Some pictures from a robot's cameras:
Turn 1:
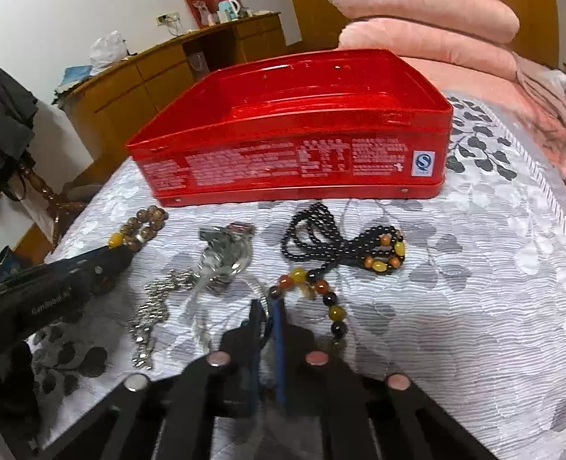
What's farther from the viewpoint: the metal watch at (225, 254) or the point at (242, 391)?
metal watch at (225, 254)

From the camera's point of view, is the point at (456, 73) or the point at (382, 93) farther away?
point at (456, 73)

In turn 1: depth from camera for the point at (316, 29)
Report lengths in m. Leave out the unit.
2.982

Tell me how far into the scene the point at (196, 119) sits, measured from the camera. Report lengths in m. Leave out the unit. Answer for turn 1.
0.290

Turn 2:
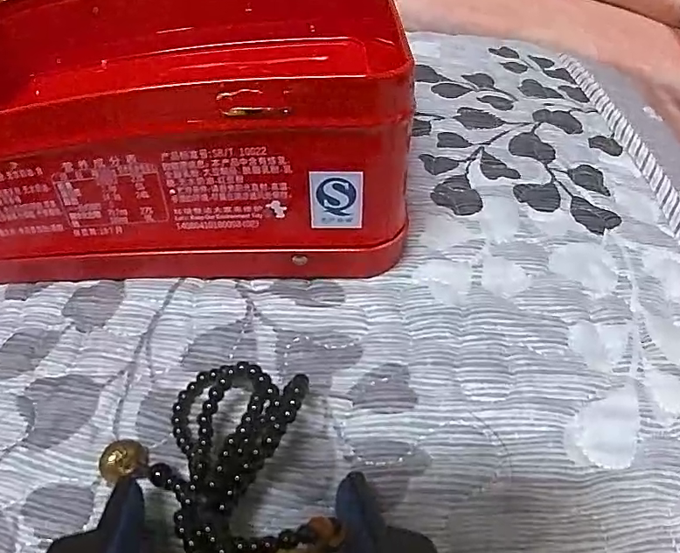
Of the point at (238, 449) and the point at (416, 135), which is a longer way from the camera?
point at (416, 135)

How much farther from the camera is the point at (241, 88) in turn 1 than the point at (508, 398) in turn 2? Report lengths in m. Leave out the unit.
0.204

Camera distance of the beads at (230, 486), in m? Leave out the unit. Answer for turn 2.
0.112

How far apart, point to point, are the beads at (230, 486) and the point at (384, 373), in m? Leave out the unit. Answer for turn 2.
0.054

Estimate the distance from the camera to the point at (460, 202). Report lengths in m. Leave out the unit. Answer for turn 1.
0.164

